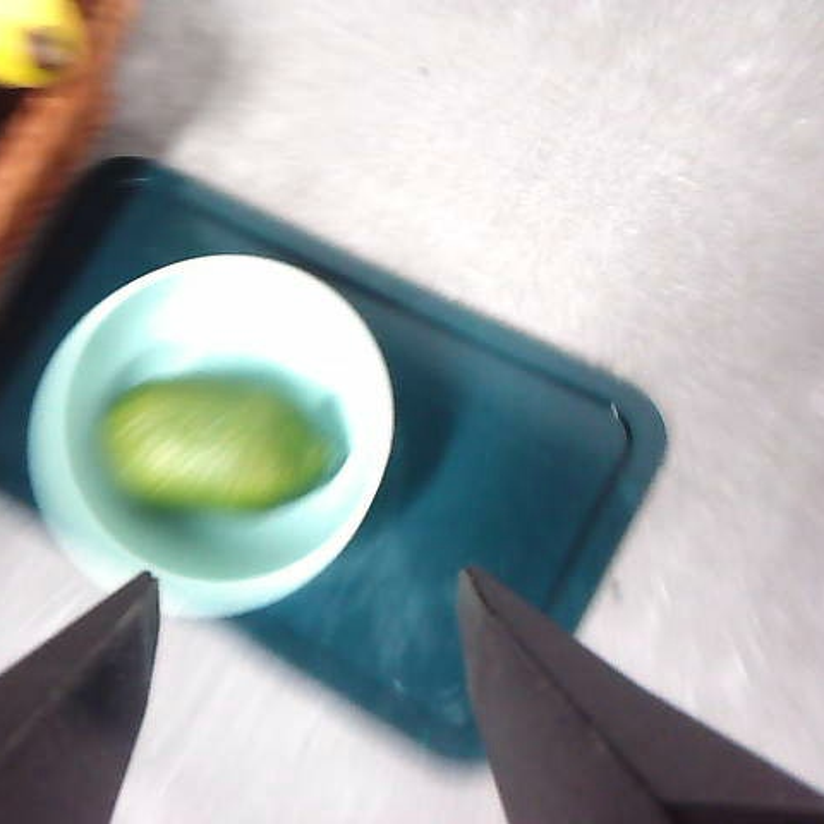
Q: Would you say the green avocado is less than 0.08 metres from the gripper's fingertips?
Options: Yes | No
A: No
